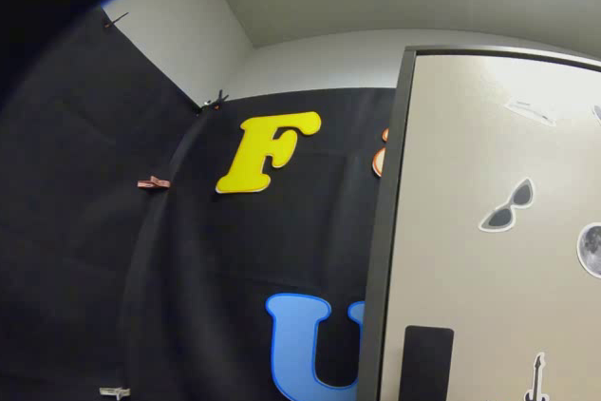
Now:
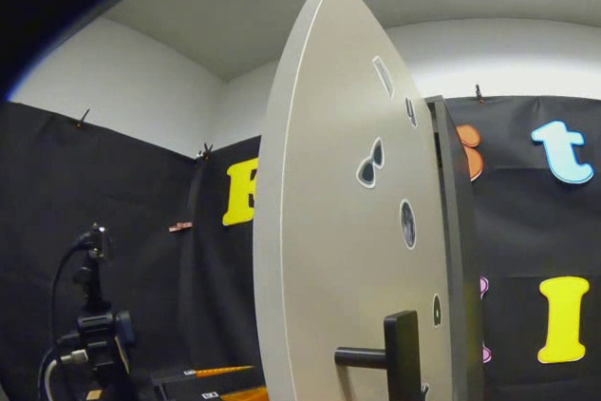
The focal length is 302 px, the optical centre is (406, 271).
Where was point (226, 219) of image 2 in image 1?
[222, 185]
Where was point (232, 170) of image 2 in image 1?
[248, 124]
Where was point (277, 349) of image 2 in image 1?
moved
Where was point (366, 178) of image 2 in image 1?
moved
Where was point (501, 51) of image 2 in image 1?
hidden
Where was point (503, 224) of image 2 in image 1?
hidden
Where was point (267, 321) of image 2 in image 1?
moved
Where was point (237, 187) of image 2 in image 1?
[251, 146]
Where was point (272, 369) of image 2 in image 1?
moved
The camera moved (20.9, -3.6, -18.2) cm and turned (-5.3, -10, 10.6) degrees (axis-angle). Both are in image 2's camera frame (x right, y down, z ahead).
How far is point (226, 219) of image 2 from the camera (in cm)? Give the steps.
Match in image 1: (222, 185)
Lens distortion: too large to triangulate
Estimated depth ~ 94.2 cm
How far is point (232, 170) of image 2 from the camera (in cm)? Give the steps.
Match in image 1: (248, 124)
Lens distortion: too large to triangulate
Estimated depth ~ 95.1 cm
